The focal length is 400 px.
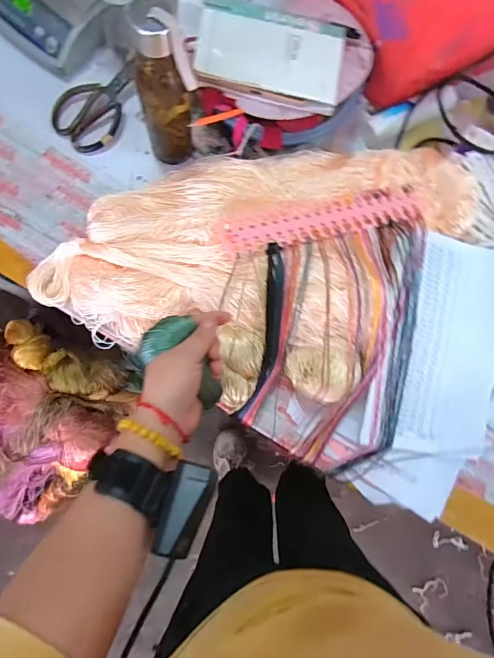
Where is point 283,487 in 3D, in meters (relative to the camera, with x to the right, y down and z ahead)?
(0.096, 0.420, 1.065)

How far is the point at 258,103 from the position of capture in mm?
560

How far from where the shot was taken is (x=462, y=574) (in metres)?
1.254

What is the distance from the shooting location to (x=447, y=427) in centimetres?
58.8

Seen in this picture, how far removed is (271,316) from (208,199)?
18.5 cm

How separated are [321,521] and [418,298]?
0.737 meters

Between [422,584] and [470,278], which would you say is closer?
[470,278]

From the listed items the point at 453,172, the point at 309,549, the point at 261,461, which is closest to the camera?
the point at 453,172

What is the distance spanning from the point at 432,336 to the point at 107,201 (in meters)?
0.478

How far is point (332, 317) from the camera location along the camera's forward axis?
0.522 metres

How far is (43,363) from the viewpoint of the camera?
889mm

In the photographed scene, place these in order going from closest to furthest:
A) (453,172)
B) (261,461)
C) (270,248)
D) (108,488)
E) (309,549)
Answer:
(108,488) → (270,248) → (453,172) → (309,549) → (261,461)

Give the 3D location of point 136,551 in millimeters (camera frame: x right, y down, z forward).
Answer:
(-82, 165, 298)

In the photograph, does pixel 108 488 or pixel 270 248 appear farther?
pixel 270 248

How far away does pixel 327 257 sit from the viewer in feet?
1.699

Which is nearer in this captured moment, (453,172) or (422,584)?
(453,172)

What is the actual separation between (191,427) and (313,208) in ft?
1.145

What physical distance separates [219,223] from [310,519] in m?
0.841

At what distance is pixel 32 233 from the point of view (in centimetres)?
57.9

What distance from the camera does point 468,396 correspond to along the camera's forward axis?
617 millimetres

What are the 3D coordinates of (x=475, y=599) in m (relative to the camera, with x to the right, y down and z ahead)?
(0.705, 0.835, 1.243)

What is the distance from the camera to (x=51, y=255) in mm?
568

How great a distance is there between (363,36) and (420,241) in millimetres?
325
